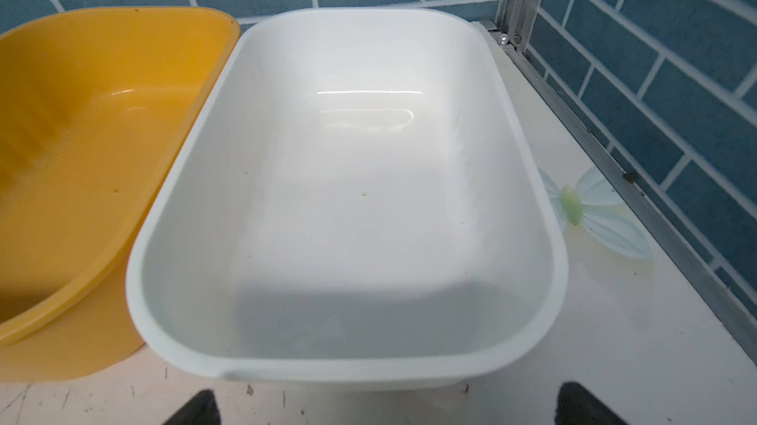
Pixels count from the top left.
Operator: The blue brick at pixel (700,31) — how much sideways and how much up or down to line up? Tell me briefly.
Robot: 0.226 meters right and 0.083 meters up, roughly.
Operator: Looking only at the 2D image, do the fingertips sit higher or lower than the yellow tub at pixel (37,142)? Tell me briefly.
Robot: The fingertips are lower in the 2D image.
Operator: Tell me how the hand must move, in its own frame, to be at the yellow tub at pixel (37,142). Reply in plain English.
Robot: 0.245 meters left, 0.016 meters up and 0.179 meters forward in the hand's frame.
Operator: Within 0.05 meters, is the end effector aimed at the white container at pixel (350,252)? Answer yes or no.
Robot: Yes
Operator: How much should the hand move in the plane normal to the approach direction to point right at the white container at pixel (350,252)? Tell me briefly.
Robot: Move 0.017 meters left and 0.029 meters down.
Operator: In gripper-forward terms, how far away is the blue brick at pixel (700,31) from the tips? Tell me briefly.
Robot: About 0.203 meters along the axis.
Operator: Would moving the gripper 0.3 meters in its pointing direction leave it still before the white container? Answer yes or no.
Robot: No
